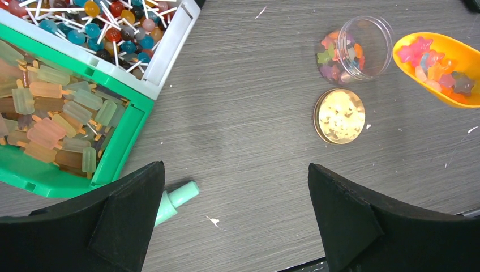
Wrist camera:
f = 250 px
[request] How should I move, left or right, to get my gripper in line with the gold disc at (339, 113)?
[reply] right
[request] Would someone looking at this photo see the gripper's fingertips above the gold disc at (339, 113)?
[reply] no
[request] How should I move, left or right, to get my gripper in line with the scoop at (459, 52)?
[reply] right
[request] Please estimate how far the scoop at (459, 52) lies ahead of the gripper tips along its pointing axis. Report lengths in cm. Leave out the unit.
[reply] 17.0
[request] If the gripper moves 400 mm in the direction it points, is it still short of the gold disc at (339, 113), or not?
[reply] no
